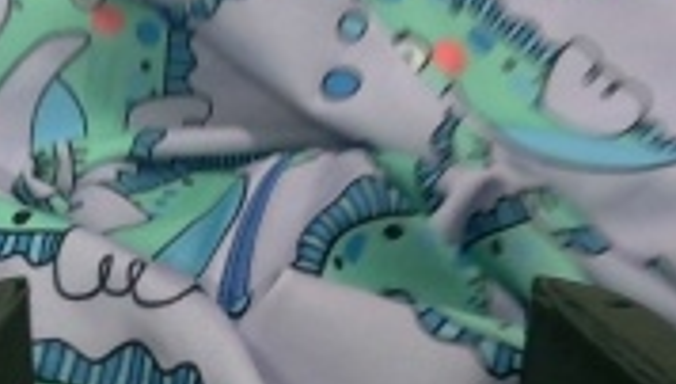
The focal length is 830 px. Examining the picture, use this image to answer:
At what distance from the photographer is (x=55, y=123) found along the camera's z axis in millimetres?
197

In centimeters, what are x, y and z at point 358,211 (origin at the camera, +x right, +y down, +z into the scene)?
(0.3, 0.4, 16.2)

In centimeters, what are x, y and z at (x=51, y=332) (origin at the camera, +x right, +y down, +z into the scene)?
(-4.4, 2.1, 12.0)

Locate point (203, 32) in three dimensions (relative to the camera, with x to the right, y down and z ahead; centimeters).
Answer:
(-3.2, -3.7, 19.6)

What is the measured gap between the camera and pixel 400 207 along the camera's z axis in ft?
0.542

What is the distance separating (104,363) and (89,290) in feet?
0.045

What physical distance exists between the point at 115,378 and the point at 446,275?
0.066 metres

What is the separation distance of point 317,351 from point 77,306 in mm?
38

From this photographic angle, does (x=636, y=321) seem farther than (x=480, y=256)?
No

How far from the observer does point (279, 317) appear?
4.78 inches

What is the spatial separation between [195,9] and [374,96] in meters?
0.049

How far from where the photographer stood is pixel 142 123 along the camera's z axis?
0.197 meters

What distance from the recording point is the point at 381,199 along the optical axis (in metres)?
0.164

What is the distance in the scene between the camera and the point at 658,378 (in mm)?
80

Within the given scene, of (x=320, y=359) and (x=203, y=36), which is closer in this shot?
(x=320, y=359)

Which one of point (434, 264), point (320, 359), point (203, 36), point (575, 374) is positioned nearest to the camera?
point (575, 374)

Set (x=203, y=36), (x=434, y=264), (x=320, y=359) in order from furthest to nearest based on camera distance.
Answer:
1. (x=203, y=36)
2. (x=434, y=264)
3. (x=320, y=359)

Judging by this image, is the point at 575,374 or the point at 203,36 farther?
the point at 203,36

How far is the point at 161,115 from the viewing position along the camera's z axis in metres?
0.198

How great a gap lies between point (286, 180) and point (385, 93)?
3.0 centimetres

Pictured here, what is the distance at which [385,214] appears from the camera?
0.532ft

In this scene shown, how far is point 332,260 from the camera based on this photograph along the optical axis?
156 millimetres

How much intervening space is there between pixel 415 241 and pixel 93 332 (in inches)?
2.58
